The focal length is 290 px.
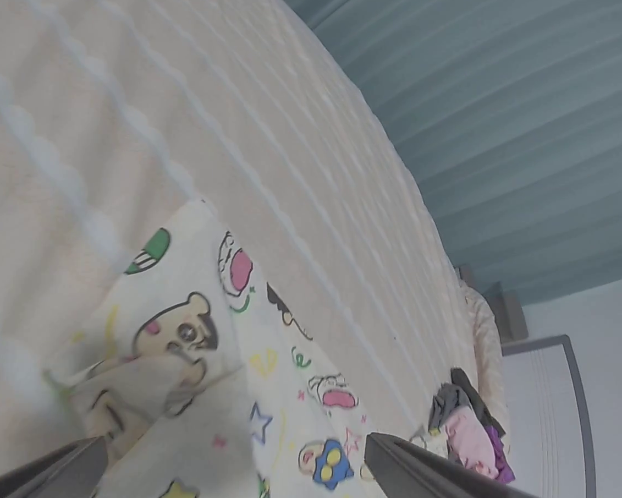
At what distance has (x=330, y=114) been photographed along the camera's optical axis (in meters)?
0.53

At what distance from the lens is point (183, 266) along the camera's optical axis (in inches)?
5.99

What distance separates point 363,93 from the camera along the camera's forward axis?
1.21 meters

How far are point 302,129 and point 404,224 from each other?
0.37 m

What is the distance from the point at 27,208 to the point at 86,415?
0.10 metres

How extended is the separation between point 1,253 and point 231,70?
31.5cm

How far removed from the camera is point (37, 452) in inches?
2.37

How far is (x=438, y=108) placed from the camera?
3.802ft

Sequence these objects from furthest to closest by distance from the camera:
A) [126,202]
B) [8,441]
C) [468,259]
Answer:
1. [468,259]
2. [126,202]
3. [8,441]

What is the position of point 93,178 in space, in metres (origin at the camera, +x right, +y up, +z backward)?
(-0.118, 0.045, -0.130)

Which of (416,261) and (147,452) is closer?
(147,452)

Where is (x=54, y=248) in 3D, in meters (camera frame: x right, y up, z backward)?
(-0.119, 0.005, -0.100)

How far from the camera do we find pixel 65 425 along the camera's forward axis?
0.07 metres

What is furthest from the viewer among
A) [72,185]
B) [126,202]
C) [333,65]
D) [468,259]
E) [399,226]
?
[468,259]

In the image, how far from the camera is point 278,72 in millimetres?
421

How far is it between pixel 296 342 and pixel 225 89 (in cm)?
26.2

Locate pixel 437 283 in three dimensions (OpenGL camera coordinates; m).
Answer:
(0.341, -0.083, -0.761)

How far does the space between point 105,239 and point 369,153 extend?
0.61m

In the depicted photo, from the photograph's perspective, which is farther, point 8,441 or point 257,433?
point 257,433

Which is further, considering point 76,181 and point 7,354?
point 76,181

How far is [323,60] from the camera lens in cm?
74.3

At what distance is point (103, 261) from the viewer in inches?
4.69

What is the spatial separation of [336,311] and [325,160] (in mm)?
223
